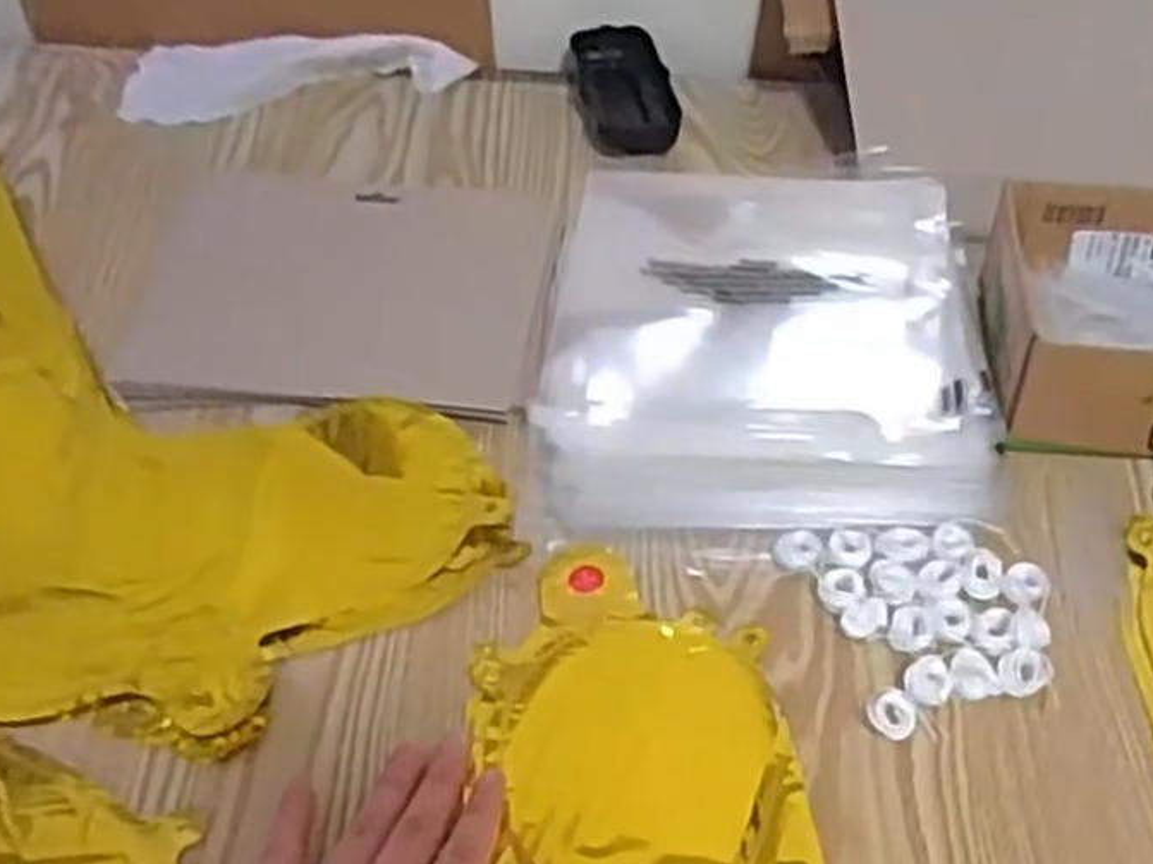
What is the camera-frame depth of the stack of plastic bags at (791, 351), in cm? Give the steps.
Edges: (530, 416), (994, 416)
Real span parallel to the image plane: about 23.5 cm
Span in the image = 994 - 530 = 464 px
Focal length: about 1240 px
Depth = focal length * real span / span in the image = 1240 * 23.5 / 464 = 62.8 cm
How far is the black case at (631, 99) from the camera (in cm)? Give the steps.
Edges: (623, 24), (623, 158)
Real span parallel to the image plane: about 8.2 cm
Span in the image = 158 - 24 = 134 px
Depth = focal length * real span / span in the image = 1240 * 8.2 / 134 = 75.9 cm
